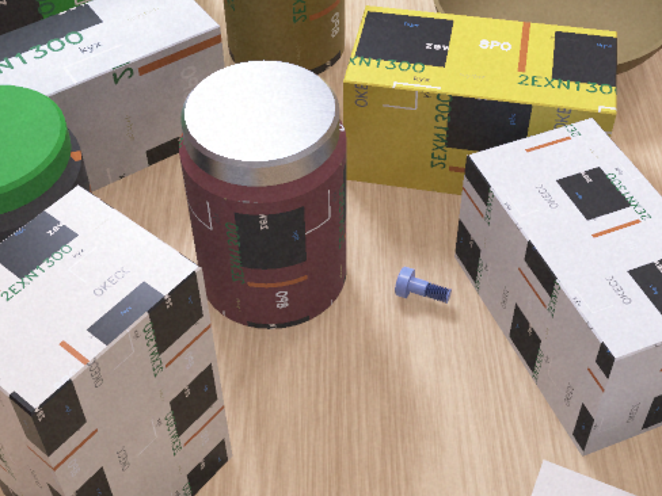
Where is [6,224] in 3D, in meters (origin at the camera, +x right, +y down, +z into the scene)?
(-0.135, -0.010, 0.415)

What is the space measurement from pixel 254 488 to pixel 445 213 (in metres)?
0.19

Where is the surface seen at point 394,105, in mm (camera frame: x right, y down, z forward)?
(32, -73, 513)

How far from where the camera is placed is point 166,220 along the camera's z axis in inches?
21.47

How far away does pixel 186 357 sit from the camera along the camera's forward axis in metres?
0.38

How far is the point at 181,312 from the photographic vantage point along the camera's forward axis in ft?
1.17

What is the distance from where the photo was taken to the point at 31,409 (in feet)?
1.03

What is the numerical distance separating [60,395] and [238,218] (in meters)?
0.13

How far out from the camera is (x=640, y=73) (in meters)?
0.62

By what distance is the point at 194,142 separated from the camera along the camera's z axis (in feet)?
1.38

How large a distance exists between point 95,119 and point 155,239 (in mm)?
188

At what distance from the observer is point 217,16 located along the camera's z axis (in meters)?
0.66

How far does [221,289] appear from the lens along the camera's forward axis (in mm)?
479
